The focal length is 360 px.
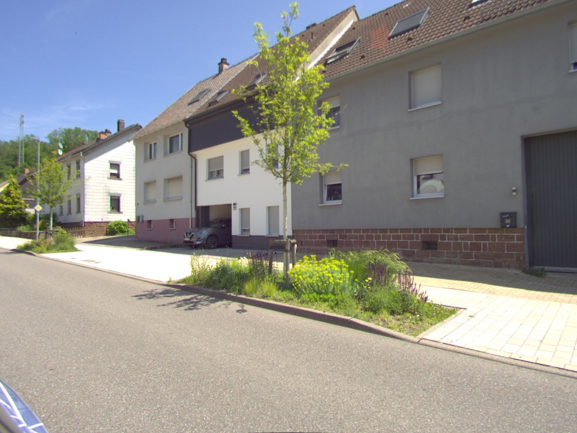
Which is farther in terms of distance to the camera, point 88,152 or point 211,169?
point 88,152

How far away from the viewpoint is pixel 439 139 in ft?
36.2

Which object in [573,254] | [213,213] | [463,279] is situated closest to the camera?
[463,279]

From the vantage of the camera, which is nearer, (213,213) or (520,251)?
(520,251)

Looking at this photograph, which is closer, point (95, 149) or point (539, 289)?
point (539, 289)

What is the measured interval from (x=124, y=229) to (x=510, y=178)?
2804 centimetres

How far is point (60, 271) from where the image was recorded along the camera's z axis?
36.1 ft

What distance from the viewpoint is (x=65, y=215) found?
1382 inches

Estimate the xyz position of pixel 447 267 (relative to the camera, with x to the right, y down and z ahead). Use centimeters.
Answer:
(458, 142, 1031)

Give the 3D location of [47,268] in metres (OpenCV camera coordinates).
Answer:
(-7.86, 1.65, 11.80)

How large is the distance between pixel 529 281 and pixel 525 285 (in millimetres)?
493

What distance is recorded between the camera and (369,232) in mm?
12789

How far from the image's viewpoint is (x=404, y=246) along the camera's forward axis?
11.9 meters

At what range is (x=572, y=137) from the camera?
9.24m

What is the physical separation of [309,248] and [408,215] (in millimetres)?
4429

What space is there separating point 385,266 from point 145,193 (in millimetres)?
21483

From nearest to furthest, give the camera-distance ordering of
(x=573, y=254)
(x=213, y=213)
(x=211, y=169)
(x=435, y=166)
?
(x=573, y=254) → (x=435, y=166) → (x=211, y=169) → (x=213, y=213)

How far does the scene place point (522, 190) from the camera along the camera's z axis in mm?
9521

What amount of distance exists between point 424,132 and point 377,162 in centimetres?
181

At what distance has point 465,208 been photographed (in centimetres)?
1051

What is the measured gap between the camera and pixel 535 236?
32.1ft

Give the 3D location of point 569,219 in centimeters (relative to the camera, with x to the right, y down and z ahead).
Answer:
(732, 9, 930)

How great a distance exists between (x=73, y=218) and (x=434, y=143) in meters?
33.1
